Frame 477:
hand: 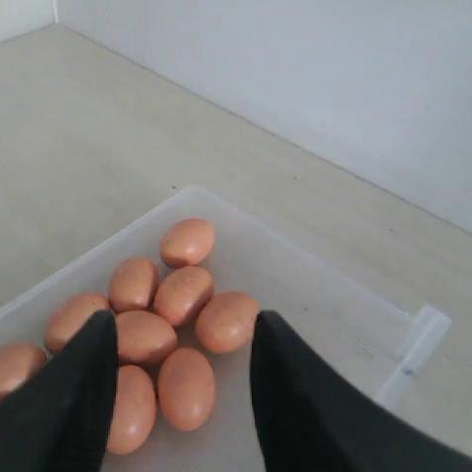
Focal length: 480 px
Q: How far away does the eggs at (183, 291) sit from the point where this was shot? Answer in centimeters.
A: About 39.3 cm
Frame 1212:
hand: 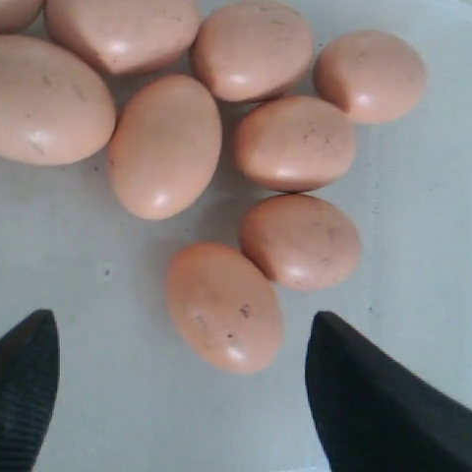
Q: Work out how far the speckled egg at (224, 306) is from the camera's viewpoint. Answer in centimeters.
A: About 18.4 cm
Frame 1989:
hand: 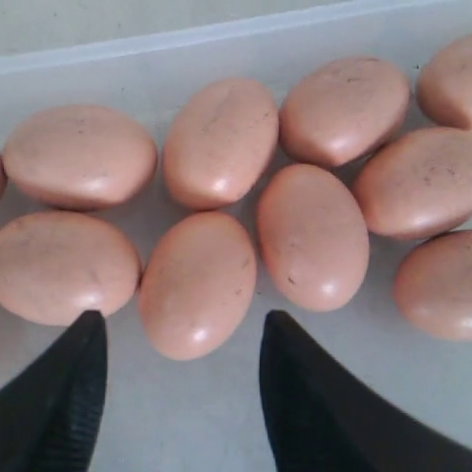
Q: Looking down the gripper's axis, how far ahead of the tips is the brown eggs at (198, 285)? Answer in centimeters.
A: About 4.4 cm
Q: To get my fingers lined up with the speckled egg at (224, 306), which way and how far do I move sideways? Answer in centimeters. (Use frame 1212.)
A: Right by 1.5 cm
